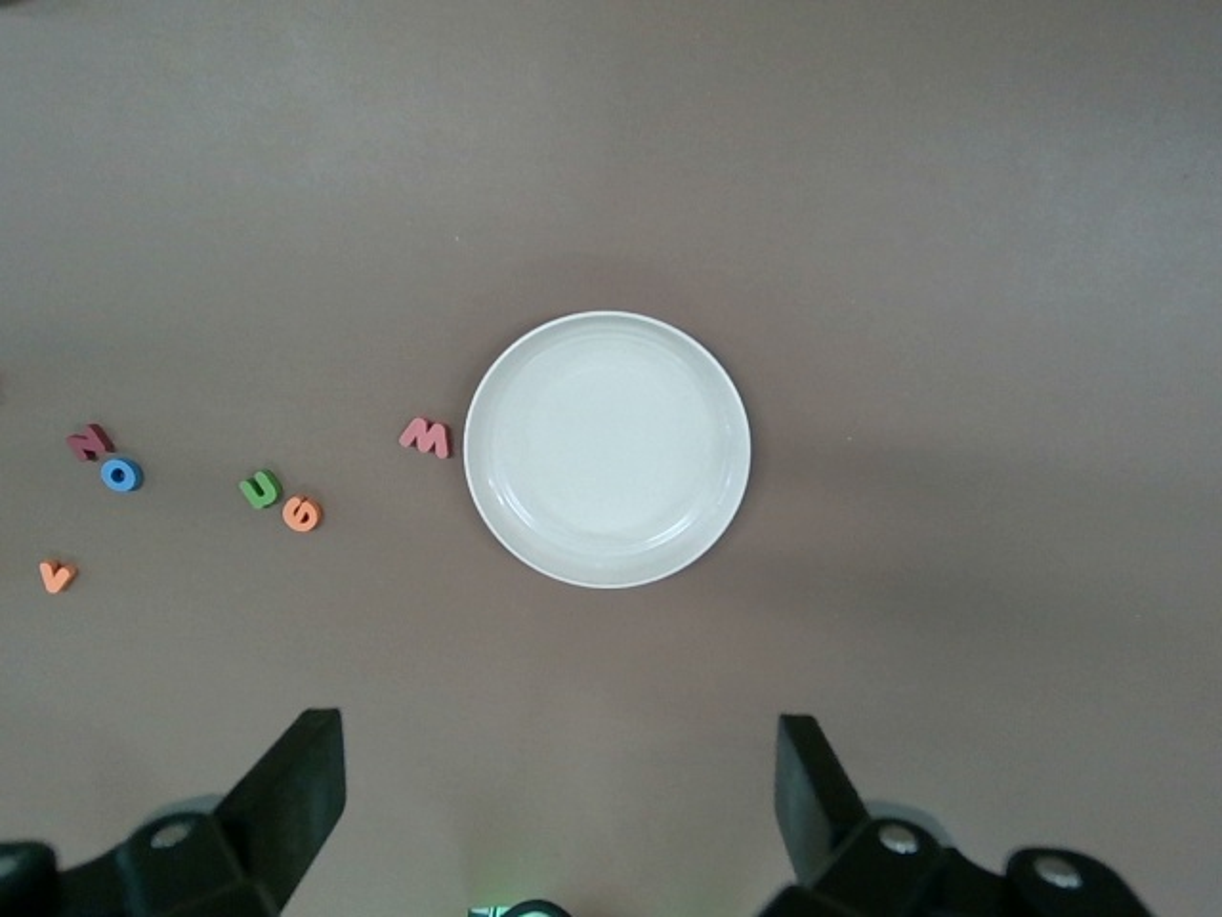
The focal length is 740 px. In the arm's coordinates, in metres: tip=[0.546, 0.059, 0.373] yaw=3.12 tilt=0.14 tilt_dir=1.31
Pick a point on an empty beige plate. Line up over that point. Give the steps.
Empty beige plate: at (610, 449)
Spot straight below the gripper: (612, 417)
Offset right in the image ≈ -0.001 m
Offset up in the image ≈ -0.024 m
Image right, in the arm's axes = (cos(yaw), sin(yaw)) = (cos(3.12), sin(3.12)) = (-1.000, 0.022)
Image up, in the arm's axes = (-sin(yaw), cos(yaw)) = (-0.022, -1.000)
Move = offset right × image right + offset up × image up = -0.001 × (-1.000, 0.022) + (-0.024) × (-0.022, -1.000) = (0.002, 0.024) m
New position = tip + move = (0.546, 0.059) + (0.002, 0.024) = (0.548, 0.083) m
Distance to move = √(0.002² + 0.024²) = 0.024 m
Lined up to begin with (within 0.02 m)? 0.024 ≥ 0.02, so no
